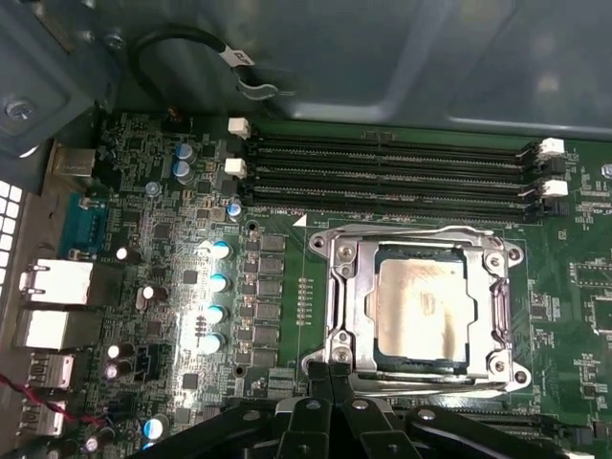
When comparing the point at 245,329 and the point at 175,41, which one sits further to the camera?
the point at 245,329

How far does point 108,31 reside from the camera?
13.7 centimetres

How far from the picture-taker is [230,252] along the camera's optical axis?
0.176 meters

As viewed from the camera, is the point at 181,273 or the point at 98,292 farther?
the point at 181,273

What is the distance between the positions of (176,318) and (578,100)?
205mm

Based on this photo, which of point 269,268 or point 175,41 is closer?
point 175,41

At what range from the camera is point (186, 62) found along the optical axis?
0.155 metres

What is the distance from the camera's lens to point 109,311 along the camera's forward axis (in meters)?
0.172

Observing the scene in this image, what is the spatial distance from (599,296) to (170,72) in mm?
221

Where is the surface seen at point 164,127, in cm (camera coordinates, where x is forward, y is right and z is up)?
(19.0, -7.0, 5.3)

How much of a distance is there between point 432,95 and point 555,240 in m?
0.093

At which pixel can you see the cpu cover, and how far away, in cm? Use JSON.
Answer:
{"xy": [497, 306], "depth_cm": 17.1}

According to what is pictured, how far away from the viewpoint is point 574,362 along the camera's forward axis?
0.565 feet

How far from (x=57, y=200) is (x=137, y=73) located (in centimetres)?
6.5

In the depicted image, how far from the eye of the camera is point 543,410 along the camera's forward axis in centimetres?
16.8

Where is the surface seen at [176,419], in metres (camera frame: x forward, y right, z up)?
(0.164, -0.055, -0.081)

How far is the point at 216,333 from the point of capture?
0.170 m

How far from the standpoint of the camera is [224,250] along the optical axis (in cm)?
17.1

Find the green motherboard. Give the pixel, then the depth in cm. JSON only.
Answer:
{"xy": [163, 316], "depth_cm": 17.3}
